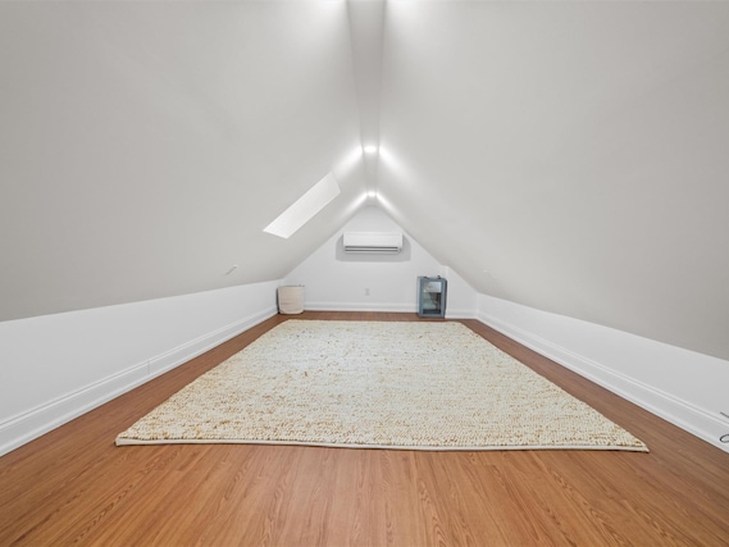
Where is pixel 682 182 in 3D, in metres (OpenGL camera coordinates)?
(1.03, 0.29, -0.89)

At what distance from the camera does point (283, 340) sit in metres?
3.56

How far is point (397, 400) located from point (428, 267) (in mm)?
3861

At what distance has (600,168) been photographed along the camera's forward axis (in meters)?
1.08

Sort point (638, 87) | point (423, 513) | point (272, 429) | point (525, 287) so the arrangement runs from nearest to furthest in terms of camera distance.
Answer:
point (638, 87) < point (423, 513) < point (272, 429) < point (525, 287)

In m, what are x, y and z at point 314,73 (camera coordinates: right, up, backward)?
(-0.26, 1.03, -1.46)

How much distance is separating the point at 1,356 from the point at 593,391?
12.4 feet

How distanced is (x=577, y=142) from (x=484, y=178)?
2.38ft

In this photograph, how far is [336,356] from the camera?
9.71 ft

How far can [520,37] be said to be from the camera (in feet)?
2.98

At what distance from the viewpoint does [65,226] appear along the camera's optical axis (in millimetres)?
1191

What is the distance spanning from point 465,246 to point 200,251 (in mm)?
2701

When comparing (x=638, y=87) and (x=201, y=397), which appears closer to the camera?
(x=638, y=87)

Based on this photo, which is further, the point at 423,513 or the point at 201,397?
the point at 201,397

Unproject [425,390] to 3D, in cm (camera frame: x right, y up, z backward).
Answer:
(48, -91, -219)

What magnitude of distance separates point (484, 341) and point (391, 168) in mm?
2416

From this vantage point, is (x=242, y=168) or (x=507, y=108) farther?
(x=242, y=168)

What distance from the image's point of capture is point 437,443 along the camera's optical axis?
5.01ft

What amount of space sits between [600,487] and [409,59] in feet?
7.21

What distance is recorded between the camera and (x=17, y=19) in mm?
640

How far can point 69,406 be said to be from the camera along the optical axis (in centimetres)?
175

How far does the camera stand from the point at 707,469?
1.37m

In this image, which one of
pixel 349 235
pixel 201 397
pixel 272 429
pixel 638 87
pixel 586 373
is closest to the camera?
pixel 638 87
